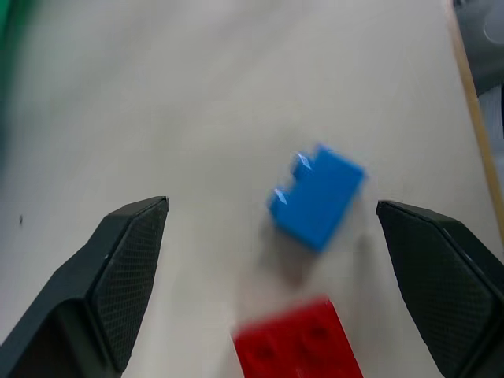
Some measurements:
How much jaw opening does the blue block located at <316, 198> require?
2.1 cm
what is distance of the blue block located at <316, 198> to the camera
10.9 cm
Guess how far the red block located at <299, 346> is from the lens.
8.9 cm
